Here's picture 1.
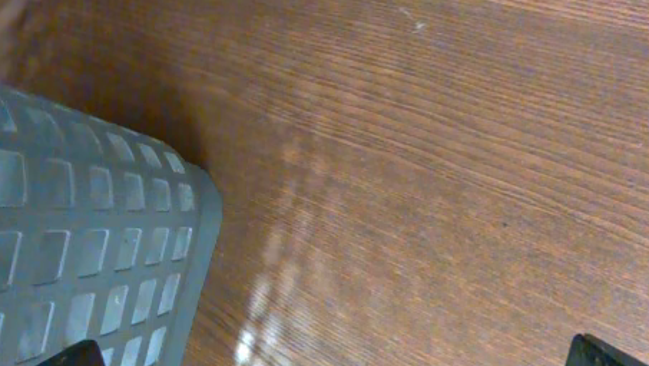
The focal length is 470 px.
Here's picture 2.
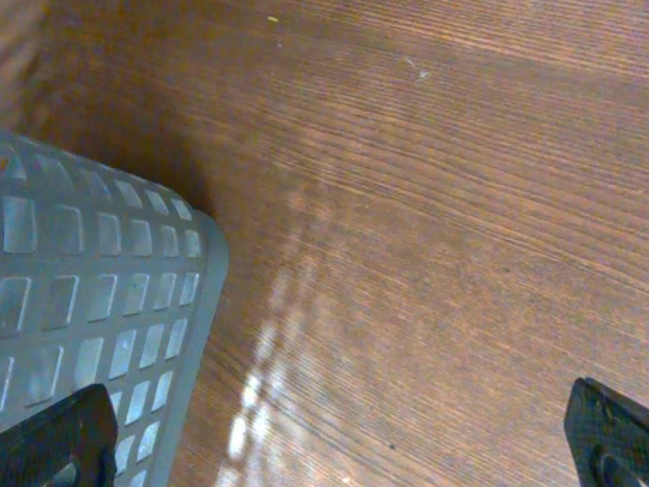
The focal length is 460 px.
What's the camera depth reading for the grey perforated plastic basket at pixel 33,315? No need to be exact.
0.20 m
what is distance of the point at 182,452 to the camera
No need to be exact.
0.36 m
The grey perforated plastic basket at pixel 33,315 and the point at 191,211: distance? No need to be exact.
0.14 m
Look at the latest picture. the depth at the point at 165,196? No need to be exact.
0.30 m
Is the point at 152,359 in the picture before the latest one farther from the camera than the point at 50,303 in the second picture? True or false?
true
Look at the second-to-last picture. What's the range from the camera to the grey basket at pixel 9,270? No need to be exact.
0.19 m
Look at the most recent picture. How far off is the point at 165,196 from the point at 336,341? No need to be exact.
0.14 m
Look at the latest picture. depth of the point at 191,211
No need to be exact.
0.32 m
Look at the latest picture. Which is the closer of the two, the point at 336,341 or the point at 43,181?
the point at 43,181
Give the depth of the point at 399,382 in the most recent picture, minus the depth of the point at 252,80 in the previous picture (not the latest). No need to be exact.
-0.06 m
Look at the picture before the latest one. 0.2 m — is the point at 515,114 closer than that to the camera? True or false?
false
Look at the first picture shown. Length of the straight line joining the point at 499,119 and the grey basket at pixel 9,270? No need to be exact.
0.25 m
